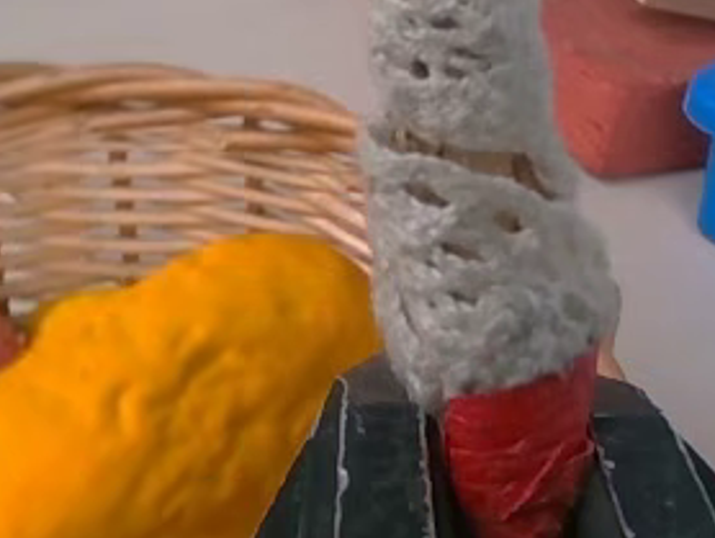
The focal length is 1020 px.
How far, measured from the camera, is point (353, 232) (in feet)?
0.76

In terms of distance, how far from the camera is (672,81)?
1.242 feet

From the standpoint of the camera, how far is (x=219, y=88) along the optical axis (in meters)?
0.22

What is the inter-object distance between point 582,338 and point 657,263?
0.30 meters

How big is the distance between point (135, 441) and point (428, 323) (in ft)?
0.31

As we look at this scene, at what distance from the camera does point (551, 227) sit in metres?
0.07

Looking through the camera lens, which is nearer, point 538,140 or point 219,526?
point 538,140

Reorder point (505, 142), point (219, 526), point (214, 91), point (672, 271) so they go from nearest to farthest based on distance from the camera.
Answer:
point (505, 142), point (219, 526), point (214, 91), point (672, 271)

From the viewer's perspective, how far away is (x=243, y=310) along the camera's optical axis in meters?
0.17

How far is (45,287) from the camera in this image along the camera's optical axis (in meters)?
0.25

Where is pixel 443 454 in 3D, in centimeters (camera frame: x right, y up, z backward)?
(0.6, -1.3, -7.3)

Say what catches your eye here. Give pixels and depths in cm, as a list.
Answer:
- handle (518, 456): 7.1 cm

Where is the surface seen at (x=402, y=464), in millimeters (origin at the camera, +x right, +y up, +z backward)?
(3, -13, -69)

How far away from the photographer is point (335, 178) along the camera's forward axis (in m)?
0.23

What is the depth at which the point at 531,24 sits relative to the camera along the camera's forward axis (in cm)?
6.6

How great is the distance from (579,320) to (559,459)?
0.034 ft

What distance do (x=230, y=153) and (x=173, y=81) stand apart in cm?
2.0

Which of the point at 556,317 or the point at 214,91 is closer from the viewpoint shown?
the point at 556,317
